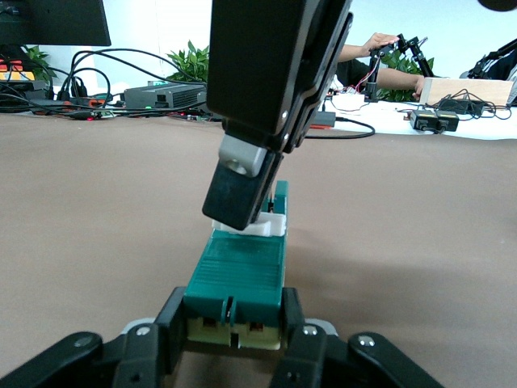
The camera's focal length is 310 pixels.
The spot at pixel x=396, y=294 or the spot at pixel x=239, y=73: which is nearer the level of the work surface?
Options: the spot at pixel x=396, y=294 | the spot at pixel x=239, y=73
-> the spot at pixel x=396, y=294
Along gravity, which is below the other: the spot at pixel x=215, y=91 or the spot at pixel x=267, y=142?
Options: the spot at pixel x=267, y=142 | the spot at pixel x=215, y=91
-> the spot at pixel x=267, y=142
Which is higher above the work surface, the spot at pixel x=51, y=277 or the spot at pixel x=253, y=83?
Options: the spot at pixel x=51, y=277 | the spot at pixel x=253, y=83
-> the spot at pixel x=253, y=83
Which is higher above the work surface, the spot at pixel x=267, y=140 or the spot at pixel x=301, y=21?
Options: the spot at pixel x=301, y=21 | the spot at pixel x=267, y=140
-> the spot at pixel x=301, y=21
